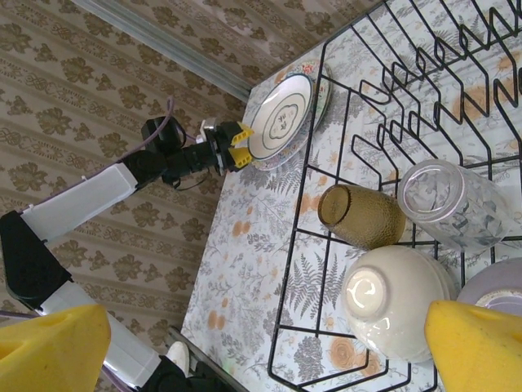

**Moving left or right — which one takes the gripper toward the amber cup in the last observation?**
right

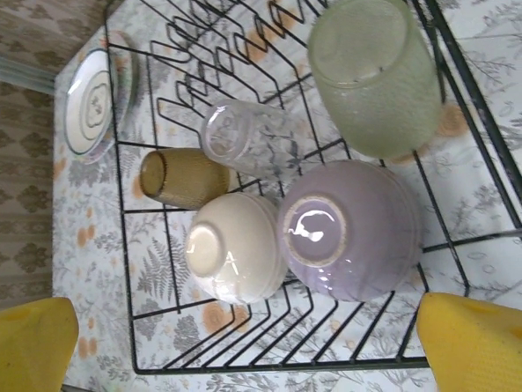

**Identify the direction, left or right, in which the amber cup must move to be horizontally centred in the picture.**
right

